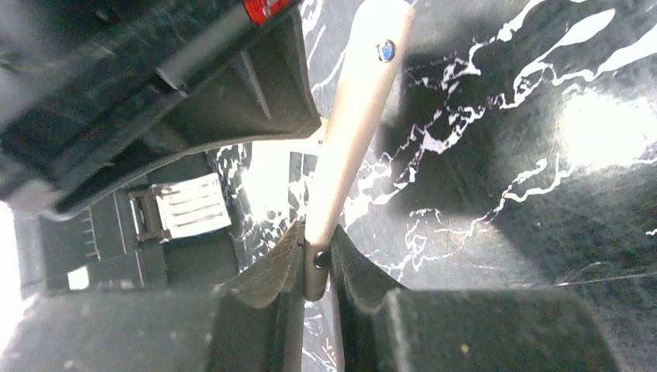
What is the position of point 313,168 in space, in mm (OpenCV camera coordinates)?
(-7, -16, 256)

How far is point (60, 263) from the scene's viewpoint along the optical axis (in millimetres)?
324

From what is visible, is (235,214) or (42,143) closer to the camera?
(42,143)

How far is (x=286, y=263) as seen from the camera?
0.10 m

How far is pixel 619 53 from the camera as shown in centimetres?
10.7

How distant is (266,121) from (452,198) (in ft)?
0.31

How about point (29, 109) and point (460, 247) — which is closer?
point (29, 109)

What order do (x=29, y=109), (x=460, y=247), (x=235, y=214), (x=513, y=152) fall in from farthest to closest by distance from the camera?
(x=235, y=214)
(x=460, y=247)
(x=513, y=152)
(x=29, y=109)

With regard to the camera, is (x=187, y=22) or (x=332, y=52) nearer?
(x=187, y=22)

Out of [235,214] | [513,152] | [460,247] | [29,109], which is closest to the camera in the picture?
[29,109]

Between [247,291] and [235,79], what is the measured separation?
0.08 m

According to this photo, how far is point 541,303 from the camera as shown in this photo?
1.29 inches

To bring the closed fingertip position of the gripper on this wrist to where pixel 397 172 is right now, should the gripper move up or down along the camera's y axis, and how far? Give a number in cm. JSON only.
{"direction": "up", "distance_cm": 2.7}

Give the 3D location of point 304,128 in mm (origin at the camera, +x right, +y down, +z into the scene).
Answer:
(-9, -30, 165)

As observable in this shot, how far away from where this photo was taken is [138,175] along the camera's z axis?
10.7 centimetres

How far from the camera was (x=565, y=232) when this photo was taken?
0.13 meters

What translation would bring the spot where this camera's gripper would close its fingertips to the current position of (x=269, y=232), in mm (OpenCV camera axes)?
(-50, 26, 184)

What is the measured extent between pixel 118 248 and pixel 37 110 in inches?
12.55

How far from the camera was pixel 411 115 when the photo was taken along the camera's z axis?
0.577ft

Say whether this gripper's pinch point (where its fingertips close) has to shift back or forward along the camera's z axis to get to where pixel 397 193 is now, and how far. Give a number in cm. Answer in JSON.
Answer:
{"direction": "forward", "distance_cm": 4.3}

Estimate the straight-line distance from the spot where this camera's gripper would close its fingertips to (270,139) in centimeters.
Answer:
4.6

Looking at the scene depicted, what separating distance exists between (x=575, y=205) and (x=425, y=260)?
77 millimetres

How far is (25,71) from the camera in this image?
0.238 ft

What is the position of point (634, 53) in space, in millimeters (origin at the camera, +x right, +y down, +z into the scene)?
(98, -43, 104)

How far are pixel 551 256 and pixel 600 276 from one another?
0.64 inches

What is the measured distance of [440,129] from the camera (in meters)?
0.16

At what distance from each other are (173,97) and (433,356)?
0.09 meters
